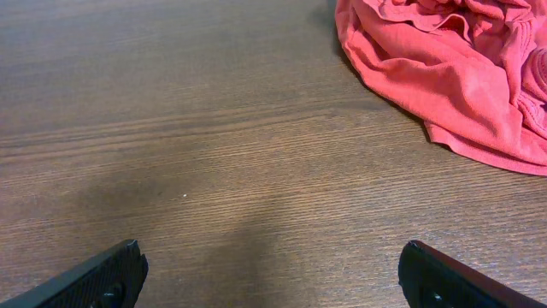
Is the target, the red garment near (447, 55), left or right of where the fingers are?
Looks like right.

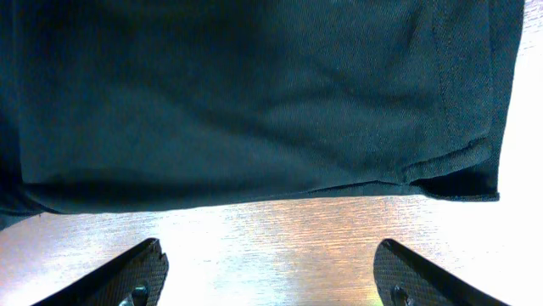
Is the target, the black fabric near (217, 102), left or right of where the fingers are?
Looks like left.

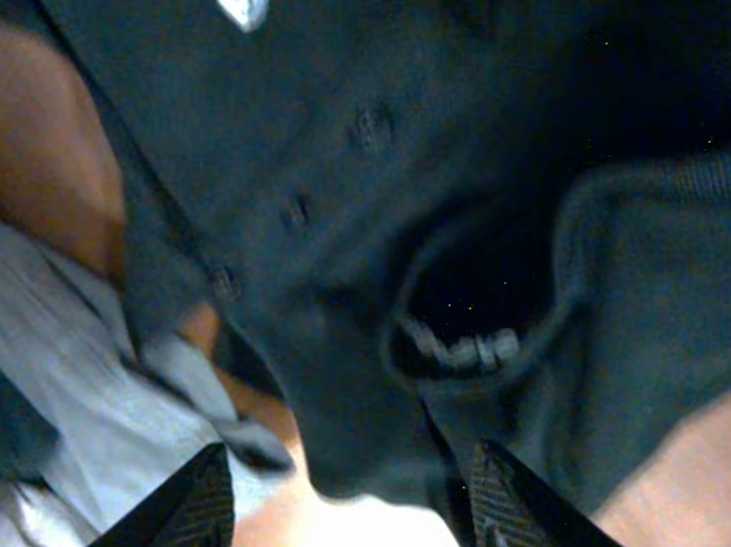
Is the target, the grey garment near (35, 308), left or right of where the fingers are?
Looks like left.

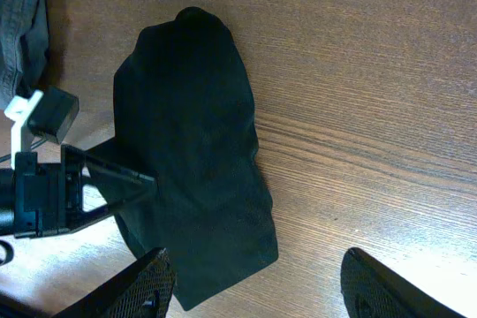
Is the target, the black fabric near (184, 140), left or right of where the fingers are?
Looks like left.

